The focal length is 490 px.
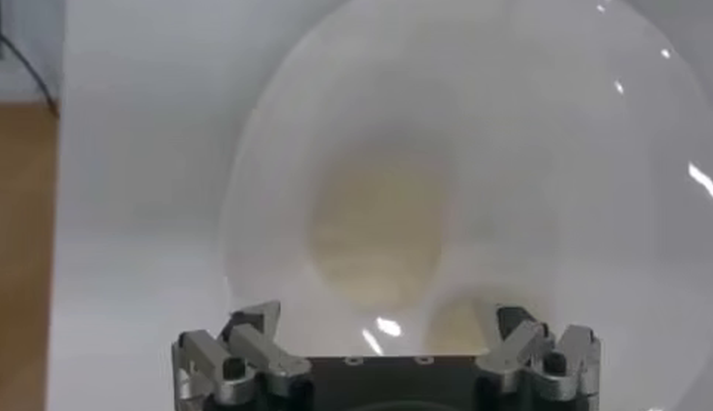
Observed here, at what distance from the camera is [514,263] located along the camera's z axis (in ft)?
1.028

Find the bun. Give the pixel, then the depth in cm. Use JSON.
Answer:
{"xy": [378, 223], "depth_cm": 29.8}

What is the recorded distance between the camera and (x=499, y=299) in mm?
314

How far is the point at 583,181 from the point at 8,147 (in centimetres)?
99.4

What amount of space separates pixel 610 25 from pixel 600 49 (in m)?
0.018

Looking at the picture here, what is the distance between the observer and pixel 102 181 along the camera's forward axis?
0.278 m

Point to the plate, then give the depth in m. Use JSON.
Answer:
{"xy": [684, 184], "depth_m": 0.320}

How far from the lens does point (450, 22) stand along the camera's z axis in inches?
11.26

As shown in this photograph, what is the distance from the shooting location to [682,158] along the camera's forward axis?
0.318 meters

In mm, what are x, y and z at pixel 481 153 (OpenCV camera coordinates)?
(78, -33, 304)

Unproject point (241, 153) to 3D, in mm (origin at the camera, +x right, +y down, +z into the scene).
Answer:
(-65, -30, 277)

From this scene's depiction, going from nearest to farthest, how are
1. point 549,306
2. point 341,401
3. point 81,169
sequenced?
point 341,401, point 81,169, point 549,306

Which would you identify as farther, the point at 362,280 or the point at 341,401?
the point at 362,280

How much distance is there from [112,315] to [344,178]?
15.6 cm

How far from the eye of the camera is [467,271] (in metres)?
0.309

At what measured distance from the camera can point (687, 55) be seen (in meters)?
0.327

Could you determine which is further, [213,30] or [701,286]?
[701,286]

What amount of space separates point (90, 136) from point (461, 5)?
0.743 ft

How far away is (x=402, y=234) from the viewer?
11.85 inches
